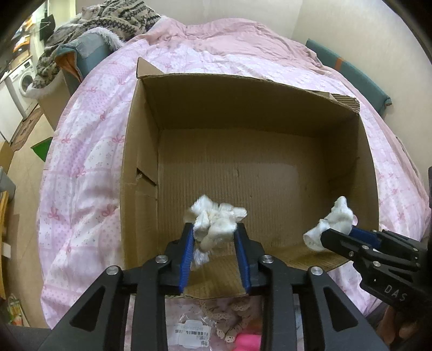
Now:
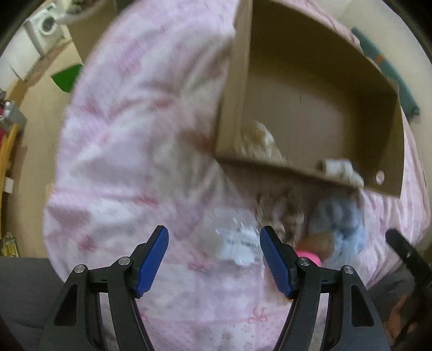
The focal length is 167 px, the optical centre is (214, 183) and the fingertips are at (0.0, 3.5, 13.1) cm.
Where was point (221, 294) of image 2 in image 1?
out of view
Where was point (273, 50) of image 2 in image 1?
[198, 123]
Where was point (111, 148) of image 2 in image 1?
[73, 258]
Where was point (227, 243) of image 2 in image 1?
[175, 332]
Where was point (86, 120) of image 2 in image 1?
[54, 226]
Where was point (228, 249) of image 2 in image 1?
[177, 337]
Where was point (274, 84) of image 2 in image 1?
[203, 165]
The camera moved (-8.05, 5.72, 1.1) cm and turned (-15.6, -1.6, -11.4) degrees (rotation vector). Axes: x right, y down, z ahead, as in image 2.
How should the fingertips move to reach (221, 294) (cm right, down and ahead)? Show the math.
Match in image 1: out of view, so can't triangulate
Estimated depth ≈ 14.5 cm
Right of the camera ≈ 0.8 cm
Down from the camera ≈ 11.5 cm
From the fingertips = (right, down, depth) − fingertips = (0.8, 11.5, 14.5) − (0.0, 3.5, 13.1) = (0.8, 8.0, 1.4) cm
Is that point where the fingertips would close? no
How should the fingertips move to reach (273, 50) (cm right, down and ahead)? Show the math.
Match in image 1: (198, 123)
Lens distortion: too large to triangulate
Estimated depth ≈ 17.5 cm
Right of the camera ≈ 8.8 cm
Down from the camera ≈ -19.6 cm
From the fingertips = (right, down, depth) − fingertips = (8.8, -19.6, 17.5) − (0.0, 3.5, 13.1) = (8.8, -23.1, 4.4) cm
Is that point where the fingertips would close? no
